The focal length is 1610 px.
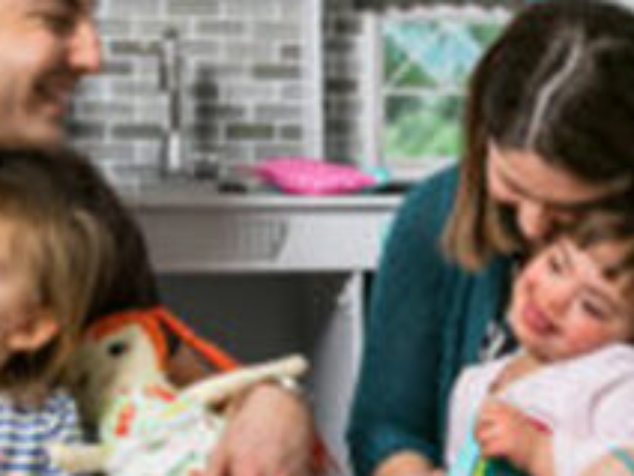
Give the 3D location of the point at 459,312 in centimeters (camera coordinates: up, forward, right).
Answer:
(-9, 195, 17)

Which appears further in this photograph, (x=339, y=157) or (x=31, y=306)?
(x=339, y=157)

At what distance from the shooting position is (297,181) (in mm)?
2413

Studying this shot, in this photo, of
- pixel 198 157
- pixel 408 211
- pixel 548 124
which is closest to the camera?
pixel 548 124

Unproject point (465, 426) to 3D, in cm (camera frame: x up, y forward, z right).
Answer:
(-22, 182, 17)

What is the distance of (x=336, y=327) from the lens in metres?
2.47

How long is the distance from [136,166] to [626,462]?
1376 mm

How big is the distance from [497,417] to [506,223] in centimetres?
26

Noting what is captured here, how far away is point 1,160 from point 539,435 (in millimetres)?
676

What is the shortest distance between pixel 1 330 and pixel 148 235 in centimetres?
62

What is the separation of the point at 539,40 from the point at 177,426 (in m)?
0.58

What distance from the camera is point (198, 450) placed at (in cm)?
176

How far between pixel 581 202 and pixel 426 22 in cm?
113

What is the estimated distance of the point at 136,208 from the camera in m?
2.30

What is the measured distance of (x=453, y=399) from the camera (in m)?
1.87

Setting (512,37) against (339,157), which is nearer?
(512,37)

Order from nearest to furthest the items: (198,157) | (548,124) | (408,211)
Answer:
(548,124)
(408,211)
(198,157)

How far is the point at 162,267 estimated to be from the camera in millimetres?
2321

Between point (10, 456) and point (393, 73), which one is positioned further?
point (393, 73)

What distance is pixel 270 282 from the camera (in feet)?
9.38

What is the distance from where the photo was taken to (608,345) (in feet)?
5.69

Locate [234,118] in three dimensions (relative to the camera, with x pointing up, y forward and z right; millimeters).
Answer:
(207, 2828, -143)

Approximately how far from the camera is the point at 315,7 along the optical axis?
2.77 meters
